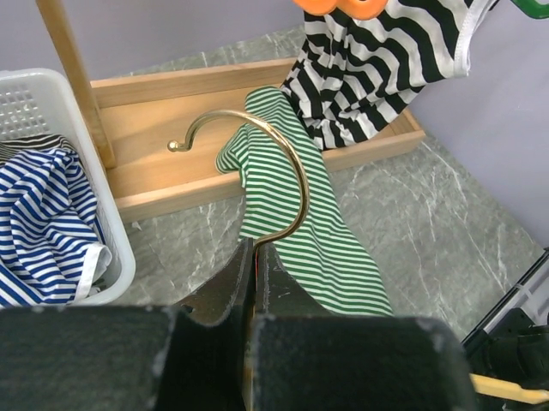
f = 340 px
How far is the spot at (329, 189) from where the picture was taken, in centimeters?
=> That's 53.1 cm.
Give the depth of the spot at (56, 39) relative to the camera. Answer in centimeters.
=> 31.8 cm, roughly.
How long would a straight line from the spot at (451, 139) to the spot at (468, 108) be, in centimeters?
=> Best guess: 7.1 cm.
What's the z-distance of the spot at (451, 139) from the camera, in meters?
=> That's 0.702 m.
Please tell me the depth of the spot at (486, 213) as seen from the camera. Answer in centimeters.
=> It's 63.8 cm away.
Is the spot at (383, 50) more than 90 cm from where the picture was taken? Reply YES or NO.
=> NO
